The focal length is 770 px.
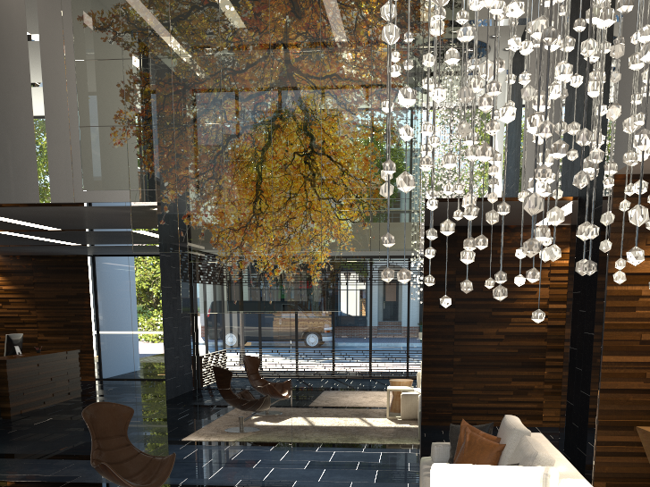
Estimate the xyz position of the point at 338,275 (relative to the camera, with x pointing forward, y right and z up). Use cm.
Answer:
(831, 14, -34)

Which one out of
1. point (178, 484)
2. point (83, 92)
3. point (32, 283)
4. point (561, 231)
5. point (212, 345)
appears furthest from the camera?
point (32, 283)

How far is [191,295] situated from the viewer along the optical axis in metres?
7.54

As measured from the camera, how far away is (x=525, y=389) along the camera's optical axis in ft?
35.5

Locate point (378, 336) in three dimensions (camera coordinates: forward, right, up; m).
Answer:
(8.22, 0.57, -0.96)

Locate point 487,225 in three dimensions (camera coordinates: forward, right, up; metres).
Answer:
(11.07, 2.25, 0.23)

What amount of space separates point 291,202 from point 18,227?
5.66 meters

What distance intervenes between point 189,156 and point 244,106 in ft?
2.20

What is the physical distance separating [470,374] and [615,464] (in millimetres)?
4430

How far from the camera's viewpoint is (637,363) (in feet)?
21.6

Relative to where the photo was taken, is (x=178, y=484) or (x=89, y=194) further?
(x=89, y=194)

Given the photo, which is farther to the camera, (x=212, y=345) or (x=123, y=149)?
(x=212, y=345)

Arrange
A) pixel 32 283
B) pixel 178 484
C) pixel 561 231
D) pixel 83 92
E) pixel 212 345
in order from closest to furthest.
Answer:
1. pixel 178 484
2. pixel 83 92
3. pixel 212 345
4. pixel 561 231
5. pixel 32 283

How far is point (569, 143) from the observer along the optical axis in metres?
8.14

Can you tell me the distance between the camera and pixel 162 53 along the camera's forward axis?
7.72m

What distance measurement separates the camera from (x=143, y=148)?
7682 mm

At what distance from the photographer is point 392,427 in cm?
813

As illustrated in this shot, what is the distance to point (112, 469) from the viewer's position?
581 cm

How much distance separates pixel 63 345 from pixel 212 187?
38.2 ft

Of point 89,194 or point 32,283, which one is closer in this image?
point 89,194

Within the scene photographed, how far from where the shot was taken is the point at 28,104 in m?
8.81

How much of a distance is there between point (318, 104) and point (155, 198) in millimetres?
1737

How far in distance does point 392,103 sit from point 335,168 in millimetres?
5209
